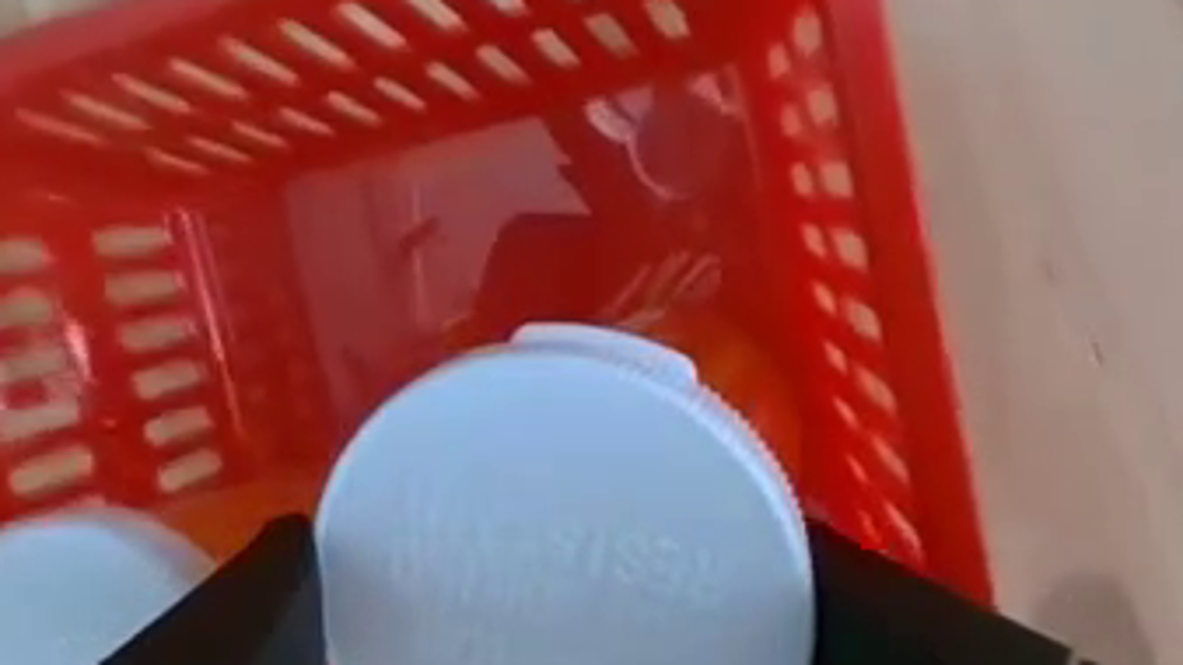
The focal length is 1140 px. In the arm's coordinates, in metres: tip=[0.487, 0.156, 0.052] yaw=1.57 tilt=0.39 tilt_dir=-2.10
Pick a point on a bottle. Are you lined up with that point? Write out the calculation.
Bottle: pixel (565, 579)
Spot straight below the gripper: (569, 565)
Gap right in the image ~ 0.004 m
Gap up in the image ~ 0.004 m
Image right, in the arm's axes = (cos(yaw), sin(yaw)) = (cos(1.57), sin(1.57)) = (0.001, 1.000)
Image up, in the arm's axes = (-sin(yaw), cos(yaw)) = (-1.000, 0.001)
Move = gap right * image right + gap up * image up = 0.004 * (0.001, 1.000) + 0.004 * (-1.000, 0.001) = (-0.004, 0.004) m
Goal = tip + move = (0.487, 0.156) + (-0.004, 0.004) = (0.483, 0.160) m
Distance to move = sqrt((-0.004)**2 + 0.004**2) = 0.006 m
Lined up (within 0.02 m)? 0.006 < 0.02, so yes
